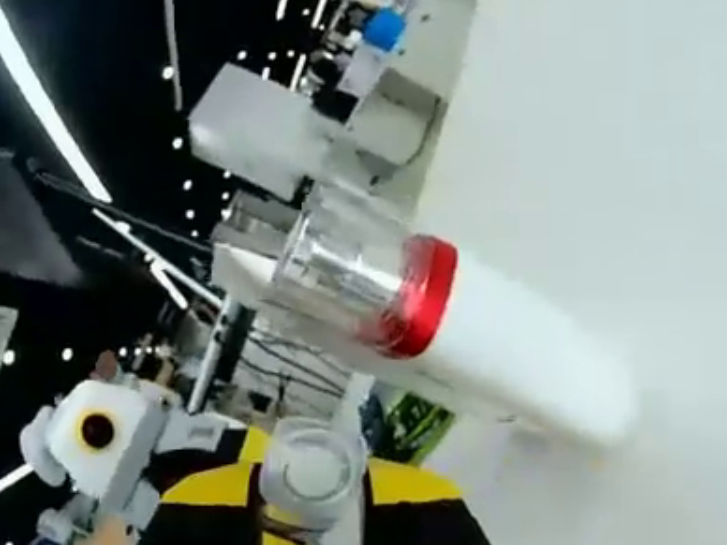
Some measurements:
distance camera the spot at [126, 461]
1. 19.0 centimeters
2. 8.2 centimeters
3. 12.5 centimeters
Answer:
1
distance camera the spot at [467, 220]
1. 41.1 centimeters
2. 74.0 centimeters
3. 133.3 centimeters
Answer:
1
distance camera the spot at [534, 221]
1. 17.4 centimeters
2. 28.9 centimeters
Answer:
2
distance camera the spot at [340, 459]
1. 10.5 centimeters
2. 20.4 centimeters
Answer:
1
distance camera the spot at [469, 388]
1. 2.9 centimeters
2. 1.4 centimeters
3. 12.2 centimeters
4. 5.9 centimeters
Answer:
3
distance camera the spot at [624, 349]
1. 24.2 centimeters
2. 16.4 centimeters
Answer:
2
